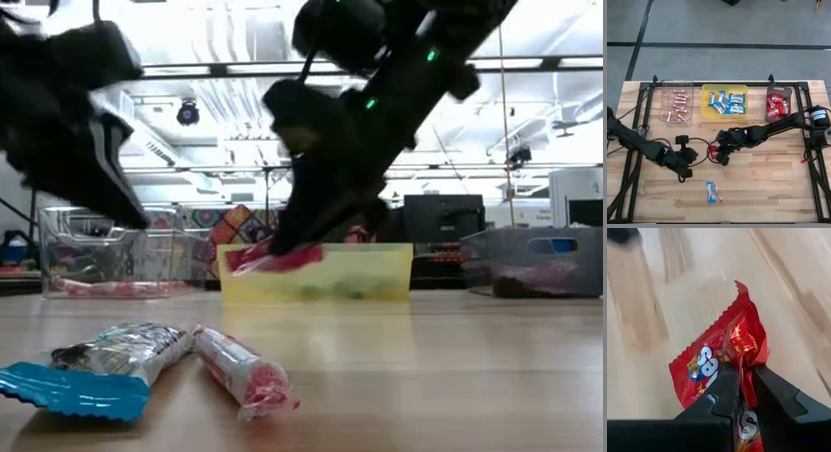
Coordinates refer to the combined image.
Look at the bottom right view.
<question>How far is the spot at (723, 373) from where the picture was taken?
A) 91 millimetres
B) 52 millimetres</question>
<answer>A) 91 millimetres</answer>
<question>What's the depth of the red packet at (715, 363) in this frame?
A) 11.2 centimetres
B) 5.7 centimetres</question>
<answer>A) 11.2 centimetres</answer>
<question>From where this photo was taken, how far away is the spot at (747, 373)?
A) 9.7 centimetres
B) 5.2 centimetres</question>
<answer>A) 9.7 centimetres</answer>
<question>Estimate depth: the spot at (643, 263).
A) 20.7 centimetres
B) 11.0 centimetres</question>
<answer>A) 20.7 centimetres</answer>
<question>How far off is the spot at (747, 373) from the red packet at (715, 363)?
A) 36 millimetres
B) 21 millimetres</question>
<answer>B) 21 millimetres</answer>
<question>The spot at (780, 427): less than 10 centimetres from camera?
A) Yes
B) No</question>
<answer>A) Yes</answer>
